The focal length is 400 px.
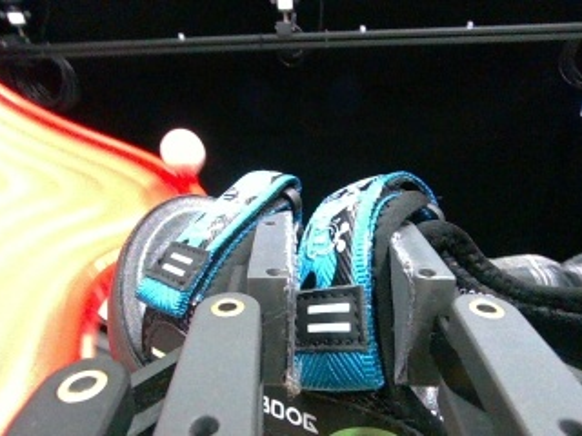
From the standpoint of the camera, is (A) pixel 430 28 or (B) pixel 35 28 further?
(B) pixel 35 28

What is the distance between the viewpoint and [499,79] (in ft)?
3.990

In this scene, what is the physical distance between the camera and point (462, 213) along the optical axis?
1439mm

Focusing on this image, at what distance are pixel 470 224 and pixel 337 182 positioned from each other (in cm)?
52.0

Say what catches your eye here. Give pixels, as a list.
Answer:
- sandal (341, 273)

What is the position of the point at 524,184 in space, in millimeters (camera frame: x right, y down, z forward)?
(819, -118, 1359)

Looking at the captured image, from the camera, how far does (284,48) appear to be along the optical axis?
1184mm

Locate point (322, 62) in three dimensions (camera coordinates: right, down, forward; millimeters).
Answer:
(103, -501, 1268)

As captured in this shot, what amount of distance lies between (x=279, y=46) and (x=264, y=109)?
0.240m

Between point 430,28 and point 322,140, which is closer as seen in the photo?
point 430,28

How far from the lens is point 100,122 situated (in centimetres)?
148.4

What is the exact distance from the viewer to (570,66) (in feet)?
3.806

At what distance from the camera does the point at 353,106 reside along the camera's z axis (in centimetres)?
131.9

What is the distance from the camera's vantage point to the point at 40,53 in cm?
133.8

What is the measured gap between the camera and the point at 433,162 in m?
1.369

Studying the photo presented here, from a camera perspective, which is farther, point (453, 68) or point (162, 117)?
point (162, 117)

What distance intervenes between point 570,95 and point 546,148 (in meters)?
0.174

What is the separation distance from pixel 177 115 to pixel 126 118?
200 millimetres
